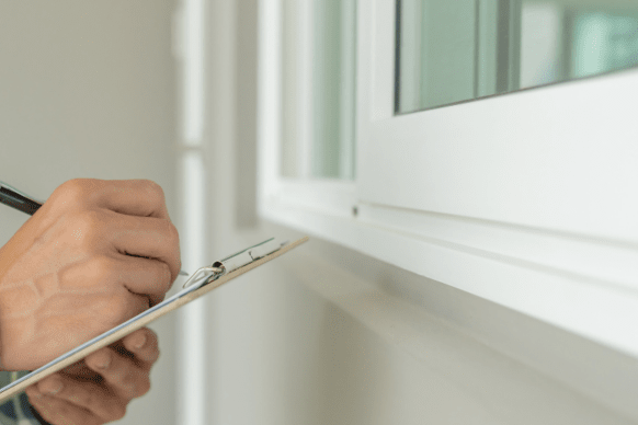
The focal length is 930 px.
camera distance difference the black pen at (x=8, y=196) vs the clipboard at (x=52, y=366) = 4 inches
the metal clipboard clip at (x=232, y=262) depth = 17 inches
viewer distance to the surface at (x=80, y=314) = 18 inches
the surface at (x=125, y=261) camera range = 18 inches
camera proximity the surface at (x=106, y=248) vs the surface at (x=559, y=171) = the surface at (x=559, y=171)
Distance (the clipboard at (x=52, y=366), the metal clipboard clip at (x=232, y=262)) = 4 inches
